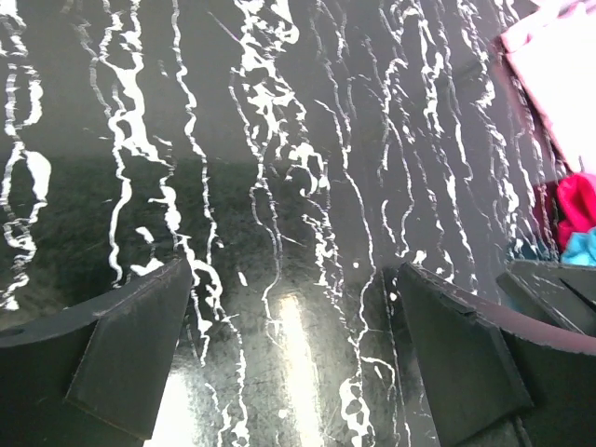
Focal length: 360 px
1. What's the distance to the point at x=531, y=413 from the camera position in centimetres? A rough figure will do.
7
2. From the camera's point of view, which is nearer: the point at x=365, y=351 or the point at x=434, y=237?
point at x=365, y=351
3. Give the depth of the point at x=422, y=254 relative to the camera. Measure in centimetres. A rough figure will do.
35
